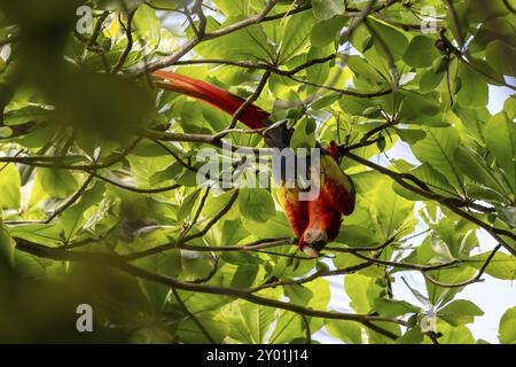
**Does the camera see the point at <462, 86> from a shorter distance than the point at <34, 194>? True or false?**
true

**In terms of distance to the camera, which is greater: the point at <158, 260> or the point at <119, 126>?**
the point at <158, 260>

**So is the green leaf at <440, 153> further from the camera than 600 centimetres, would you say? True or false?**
false

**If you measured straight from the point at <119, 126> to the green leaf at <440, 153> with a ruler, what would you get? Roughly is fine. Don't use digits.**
one hundred sixty-eight centimetres

